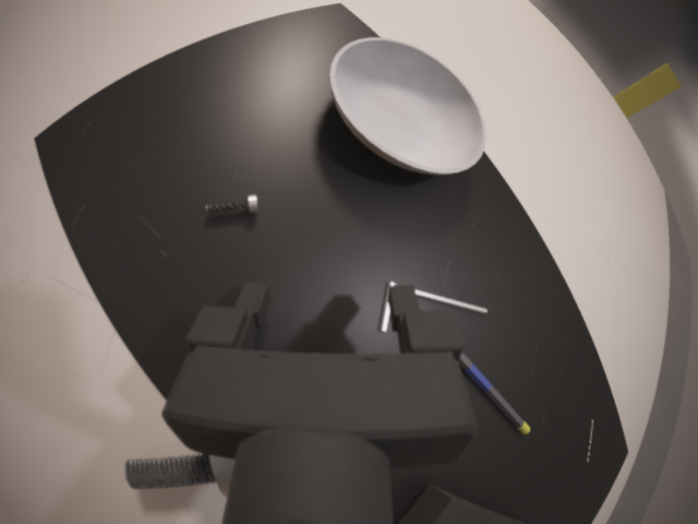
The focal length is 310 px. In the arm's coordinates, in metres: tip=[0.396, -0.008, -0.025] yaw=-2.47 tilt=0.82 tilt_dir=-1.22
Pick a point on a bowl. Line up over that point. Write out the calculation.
Bowl: pixel (407, 106)
Spot straight below the gripper: (318, 297)
Offset right in the image ≈ 0.060 m
Offset up in the image ≈ 0.141 m
Image right, in the arm's axes = (cos(yaw), sin(yaw)) = (cos(-2.47), sin(-2.47)) = (-0.783, -0.622)
Image up, in the arm's axes = (-sin(yaw), cos(yaw)) = (0.622, -0.783)
Move = offset right × image right + offset up × image up = 0.060 × (-0.783, -0.622) + 0.141 × (0.622, -0.783) = (0.041, -0.148) m
Goal = tip + move = (0.396, -0.008) + (0.041, -0.148) = (0.437, -0.156) m
Length of the move = √(0.041² + (-0.148)²) = 0.154 m
Lined up before moving (within 0.02 m)? 0.154 ≥ 0.02, so no
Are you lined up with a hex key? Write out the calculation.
Hex key: pixel (428, 297)
Spot straight below the gripper: (318, 297)
Offset right in the image ≈ 0.066 m
Offset up in the image ≈ 0.003 m
Image right, in the arm's axes = (cos(yaw), sin(yaw)) = (cos(-2.47), sin(-2.47)) = (-0.783, -0.622)
Image up, in the arm's axes = (-sin(yaw), cos(yaw)) = (0.622, -0.783)
Move = offset right × image right + offset up × image up = 0.066 × (-0.783, -0.622) + 0.003 × (0.622, -0.783) = (-0.050, -0.043) m
Goal = tip + move = (0.396, -0.008) + (-0.050, -0.043) = (0.346, -0.051) m
Length of the move = √((-0.050)² + (-0.043)²) = 0.066 m
Lined up (within 0.02 m)? 0.066 ≥ 0.02, so no
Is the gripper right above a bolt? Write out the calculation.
Bolt: pixel (236, 205)
Spot straight below the gripper: (318, 297)
Offset right in the image ≈ -0.047 m
Offset up in the image ≈ 0.044 m
Image right, in the arm's axes = (cos(yaw), sin(yaw)) = (cos(-2.47), sin(-2.47)) = (-0.783, -0.622)
Image up, in the arm's axes = (-sin(yaw), cos(yaw)) = (0.622, -0.783)
Move = offset right × image right + offset up × image up = -0.047 × (-0.783, -0.622) + 0.044 × (0.622, -0.783) = (0.064, -0.005) m
Goal = tip + move = (0.396, -0.008) + (0.064, -0.005) = (0.460, -0.013) m
Length of the move = √(0.064² + (-0.005)²) = 0.064 m
Lined up (within 0.02 m)? 0.064 ≥ 0.02, so no
